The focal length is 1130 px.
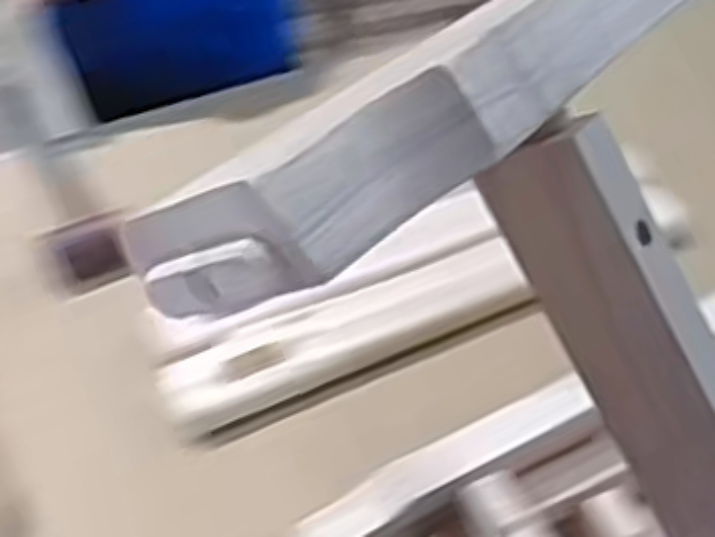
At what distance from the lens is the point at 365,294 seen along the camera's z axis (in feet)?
3.197

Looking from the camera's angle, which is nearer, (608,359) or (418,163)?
(418,163)

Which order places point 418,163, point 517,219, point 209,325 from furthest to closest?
point 209,325 > point 517,219 > point 418,163

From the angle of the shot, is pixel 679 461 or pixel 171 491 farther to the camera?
pixel 171 491

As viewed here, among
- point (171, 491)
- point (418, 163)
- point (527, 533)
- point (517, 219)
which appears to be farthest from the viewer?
point (171, 491)

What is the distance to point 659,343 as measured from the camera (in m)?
0.337

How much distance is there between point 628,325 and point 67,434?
0.690 metres

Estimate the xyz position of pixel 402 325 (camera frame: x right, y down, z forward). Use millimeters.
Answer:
(37, 45, 913)

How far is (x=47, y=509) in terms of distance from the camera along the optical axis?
3.002 feet

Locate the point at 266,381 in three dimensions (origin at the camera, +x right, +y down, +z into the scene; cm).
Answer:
(-6.8, 8.9, 93.2)

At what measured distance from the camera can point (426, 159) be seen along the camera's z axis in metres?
0.283

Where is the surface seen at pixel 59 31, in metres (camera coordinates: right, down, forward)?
(-0.372, -0.305, 1.537)

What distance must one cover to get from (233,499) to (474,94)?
64.2 centimetres

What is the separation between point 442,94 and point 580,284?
90 mm

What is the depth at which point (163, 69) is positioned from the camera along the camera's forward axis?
1.511 metres

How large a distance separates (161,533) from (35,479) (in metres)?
0.119

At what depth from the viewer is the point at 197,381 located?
95.0cm

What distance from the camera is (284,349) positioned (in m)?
0.954

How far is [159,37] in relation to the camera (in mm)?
1475

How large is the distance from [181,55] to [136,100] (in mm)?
125

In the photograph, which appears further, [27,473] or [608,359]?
[27,473]

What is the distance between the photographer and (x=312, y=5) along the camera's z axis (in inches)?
90.88
